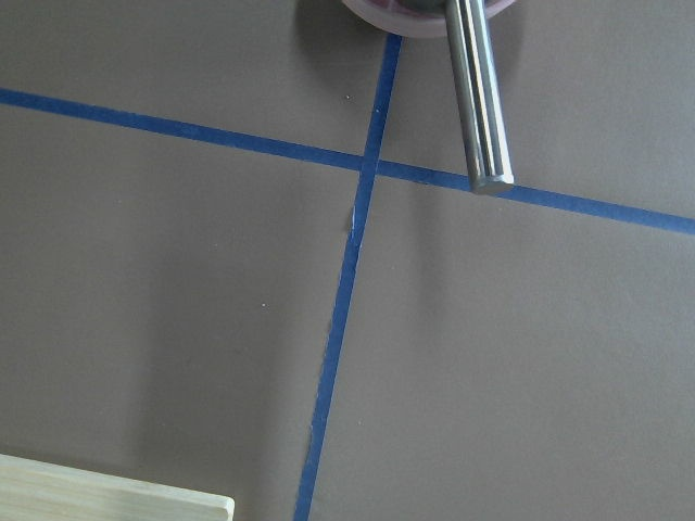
<question>Report the depth value at the surface at (x=161, y=161).
a) 9 cm
b) 33 cm
c) 17 cm</question>
<answer>b)</answer>
<question>Please report the distance between the lens and the surface at (x=137, y=459).
a) 22 cm
b) 50 cm
c) 74 cm
d) 33 cm</question>
<answer>d)</answer>
<question>Is the surface at (x=572, y=48) less than 20 cm out from the lens?
a) No
b) Yes</question>
<answer>a)</answer>
<question>Camera-to-surface at (x=68, y=245) range?
a) 33 cm
b) 66 cm</question>
<answer>a)</answer>
<question>Find the depth of the surface at (x=40, y=63).
a) 52 cm
b) 21 cm
c) 13 cm
d) 33 cm</question>
<answer>d)</answer>
